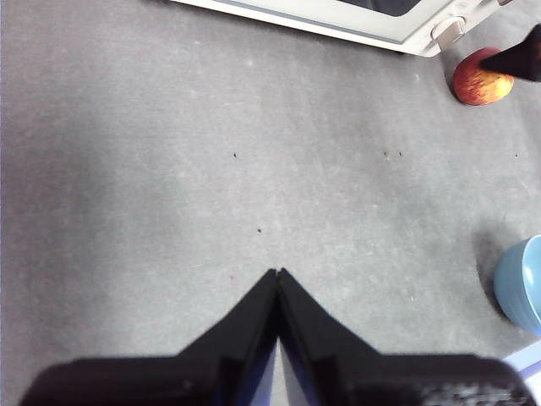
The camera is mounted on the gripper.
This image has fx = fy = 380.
[request] Would moving the gripper 45 cm in its pointing direction leave it still before the blue bowl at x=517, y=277?
[reply] No
[request] Relative to the gripper, how far over to the left or right is the blue bowl? I need it in centimeters.
[reply] right by 26.1
